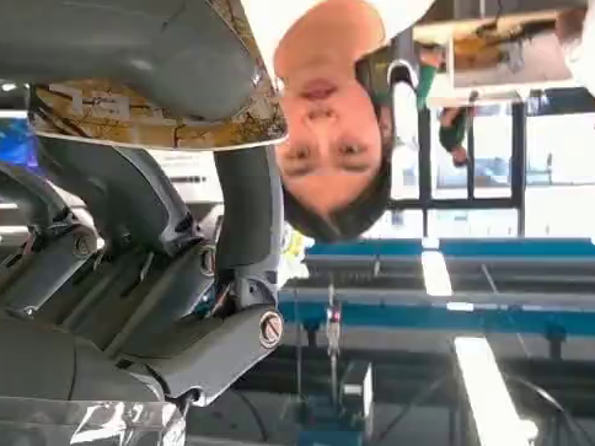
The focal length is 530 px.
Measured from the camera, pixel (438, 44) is 233 centimeters away.
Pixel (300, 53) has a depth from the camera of 74 centimeters.
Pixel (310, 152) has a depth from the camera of 70 centimeters.
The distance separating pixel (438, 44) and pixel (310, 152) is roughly 185 centimeters.
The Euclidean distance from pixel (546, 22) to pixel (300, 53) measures 187 centimeters.
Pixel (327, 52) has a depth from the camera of 73 centimeters.
